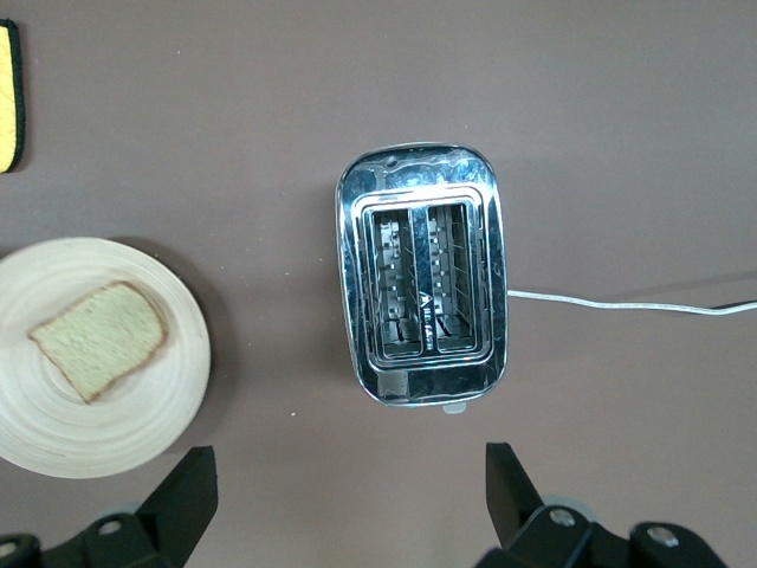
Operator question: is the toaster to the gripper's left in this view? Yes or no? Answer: No.
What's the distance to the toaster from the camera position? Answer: Approx. 0.425 metres.
